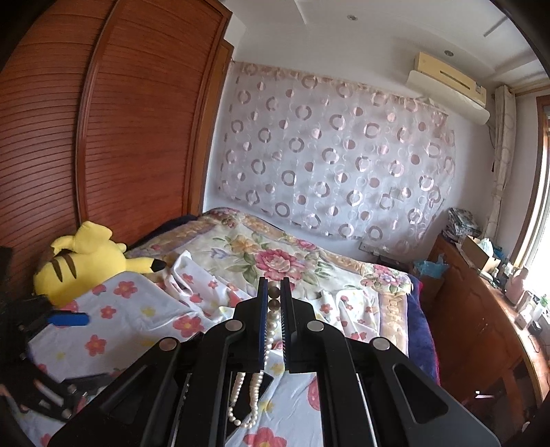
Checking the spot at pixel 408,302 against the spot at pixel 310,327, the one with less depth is the spot at pixel 310,327.
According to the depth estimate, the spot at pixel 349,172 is 1764 millimetres from the camera.
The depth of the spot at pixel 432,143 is 1378 millimetres.
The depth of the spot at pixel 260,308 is 90 millimetres.
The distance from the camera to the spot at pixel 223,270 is 923 millimetres.
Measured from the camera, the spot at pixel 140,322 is 306 millimetres away.
